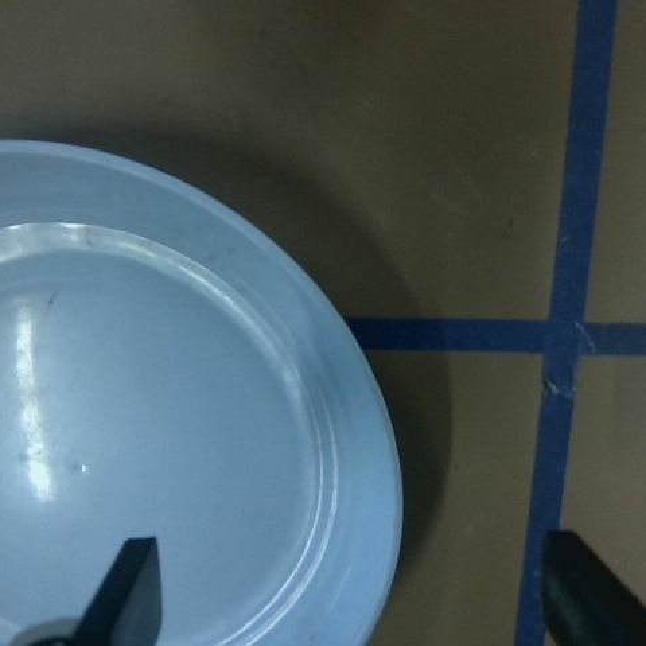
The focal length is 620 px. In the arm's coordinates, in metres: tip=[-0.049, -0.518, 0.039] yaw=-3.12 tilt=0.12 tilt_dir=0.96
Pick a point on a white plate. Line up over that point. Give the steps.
White plate: at (104, 366)
Spot straight below the gripper: (347, 504)
Error right in the picture ~ -0.074 m
Error up in the picture ~ 0.041 m
Picture right, in the arm's axes = (cos(yaw), sin(yaw)) = (cos(-3.12), sin(-3.12)) = (-1.000, -0.022)
Picture up, in the arm's axes = (-sin(yaw), cos(yaw)) = (0.022, -1.000)
Move = error right * picture right + error up * picture up = -0.074 * (-1.000, -0.022) + 0.041 * (0.022, -1.000) = (0.075, -0.039) m
Target = tip + move = (-0.049, -0.518) + (0.075, -0.039) = (0.026, -0.557) m
Length of the move = sqrt(0.075**2 + (-0.039)**2) = 0.085 m
Lined up already (within 0.02 m)? 0.085 >= 0.02, so no
